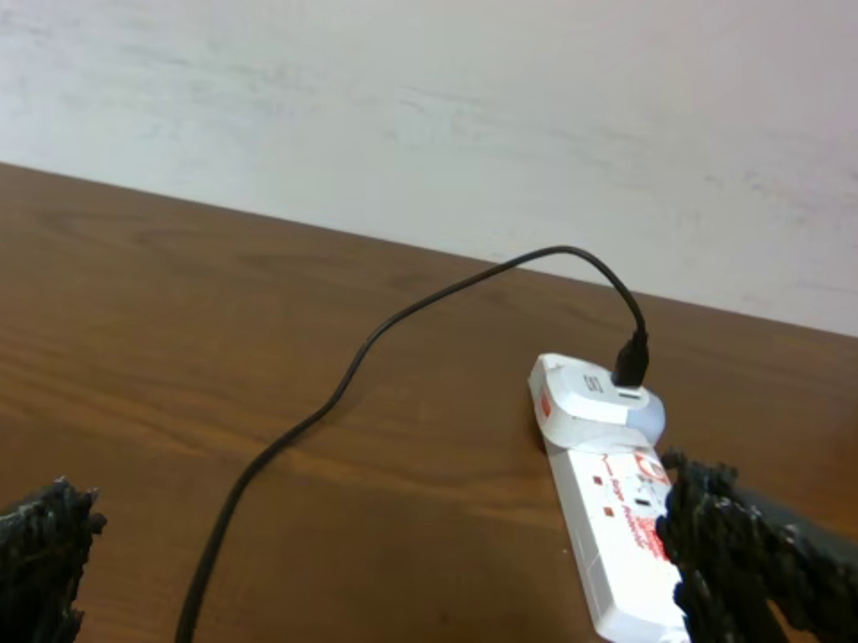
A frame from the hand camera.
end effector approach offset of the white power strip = 20.3 centimetres
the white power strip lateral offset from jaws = 13.3 centimetres to the right
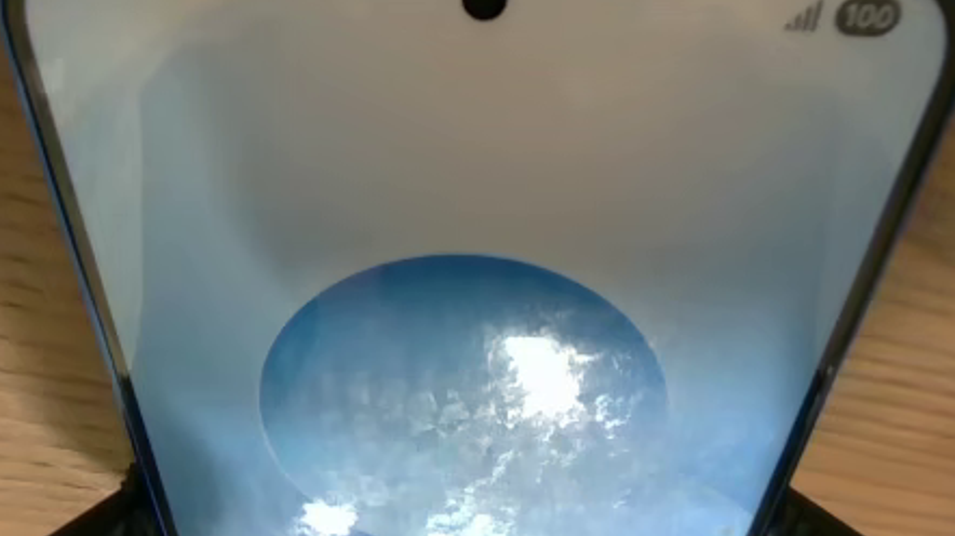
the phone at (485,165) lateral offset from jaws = 0.3 centimetres to the right
